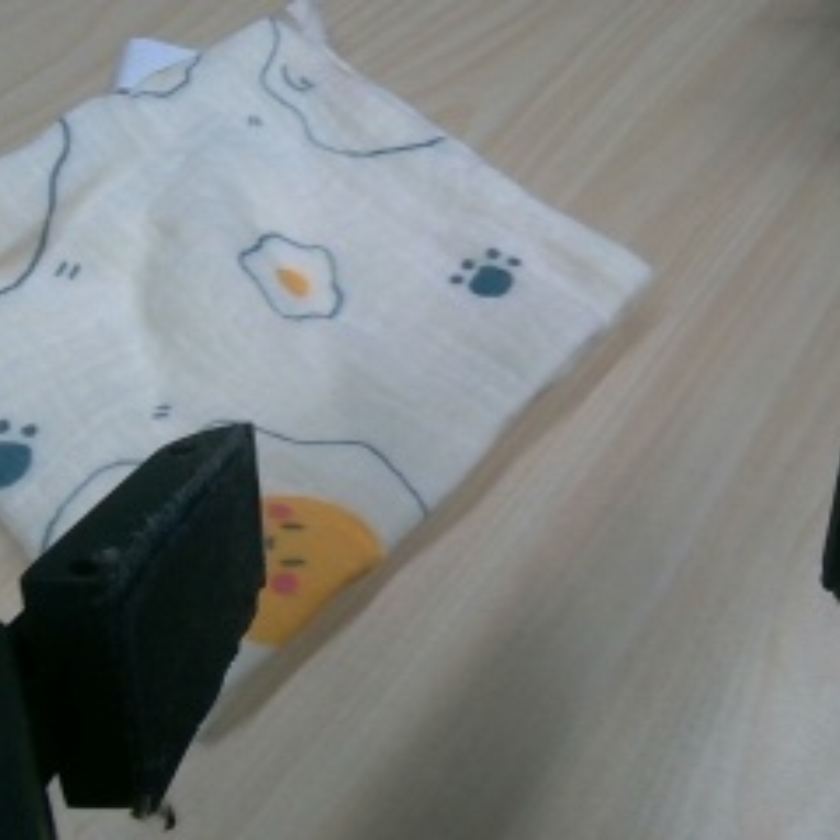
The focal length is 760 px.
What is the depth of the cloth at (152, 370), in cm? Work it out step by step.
Physical span ≈ 14.9 cm
Edges: (0, 517), (419, 115)
Span in pixels = √((419 − 0)² + (517 − 115)²) = 581 px
Distance from the camera = focal length × physical span / span in pixels = 760 × 14.9 / 581 = 19.5 cm
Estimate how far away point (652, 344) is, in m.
0.21
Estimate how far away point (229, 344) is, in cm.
17.9
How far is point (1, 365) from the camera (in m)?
0.17
